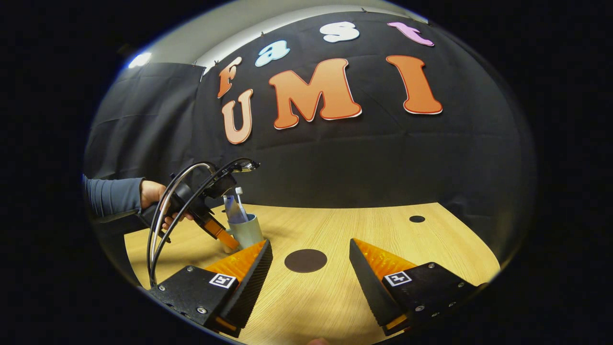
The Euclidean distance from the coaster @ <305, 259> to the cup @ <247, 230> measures 16.3 cm.
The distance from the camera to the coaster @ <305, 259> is 30.6 cm.
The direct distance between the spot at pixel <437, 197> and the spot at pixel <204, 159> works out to 141.1 cm.
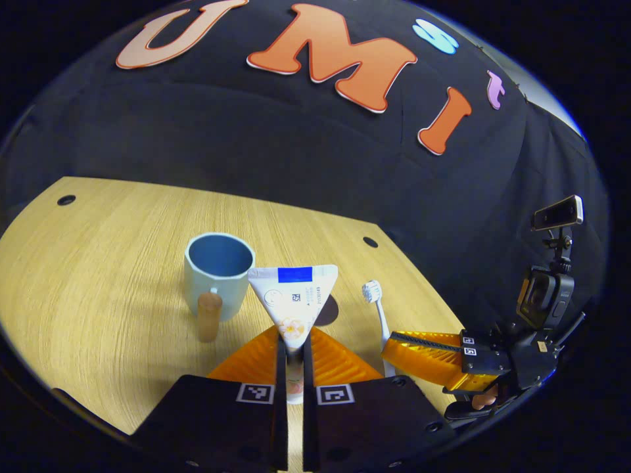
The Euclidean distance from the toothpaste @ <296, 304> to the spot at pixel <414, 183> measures 67.1 cm.
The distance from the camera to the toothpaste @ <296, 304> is 10.5 cm.
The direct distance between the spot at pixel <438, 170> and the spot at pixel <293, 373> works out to 72.6 cm.
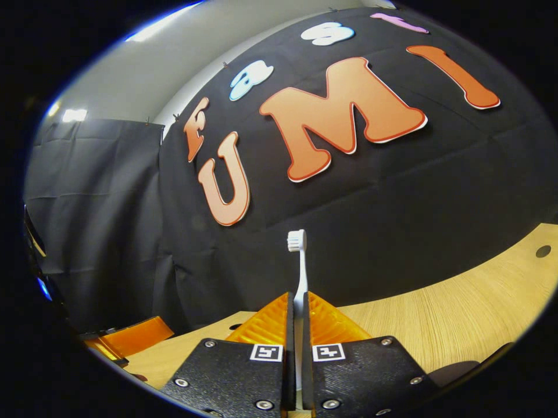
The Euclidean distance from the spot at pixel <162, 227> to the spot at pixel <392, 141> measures 117.9 cm.
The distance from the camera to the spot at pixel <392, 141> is 33.6 cm.
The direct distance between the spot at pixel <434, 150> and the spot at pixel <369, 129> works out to 16.1 cm.
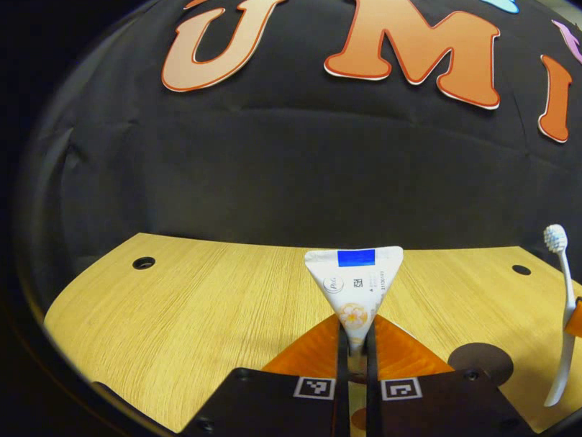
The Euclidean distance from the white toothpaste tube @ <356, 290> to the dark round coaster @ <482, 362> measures 27.5 cm.
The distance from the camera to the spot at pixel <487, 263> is 39.1 cm.
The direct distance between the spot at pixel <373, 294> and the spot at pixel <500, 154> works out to 53.7 cm.
